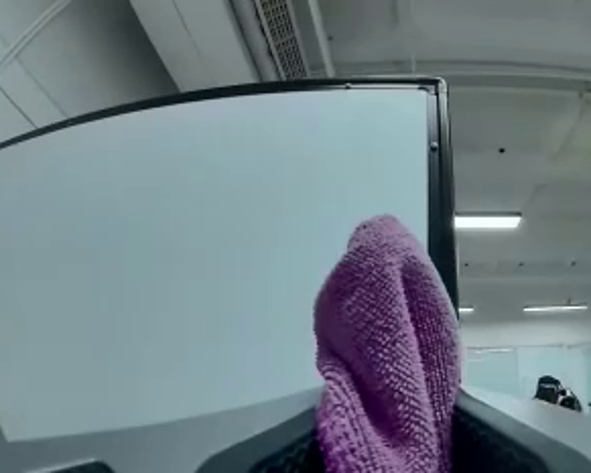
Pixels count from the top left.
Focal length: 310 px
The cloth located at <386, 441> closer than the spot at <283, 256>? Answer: yes
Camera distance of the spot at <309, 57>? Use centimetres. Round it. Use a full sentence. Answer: In this image, the depth of the spot at <309, 57> is roughly 179 cm.
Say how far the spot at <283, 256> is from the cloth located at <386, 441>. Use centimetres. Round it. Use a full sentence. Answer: The spot at <283, 256> and the cloth located at <386, 441> sit about 17 cm from each other.
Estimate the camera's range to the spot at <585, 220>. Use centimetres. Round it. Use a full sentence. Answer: The camera sees the spot at <585, 220> at a depth of 280 cm.
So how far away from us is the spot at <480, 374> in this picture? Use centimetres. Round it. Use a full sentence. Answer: The spot at <480, 374> appears at a camera distance of 440 cm.
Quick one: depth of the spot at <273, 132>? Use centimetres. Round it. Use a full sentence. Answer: The distance from the camera to the spot at <273, 132> is 30 cm.
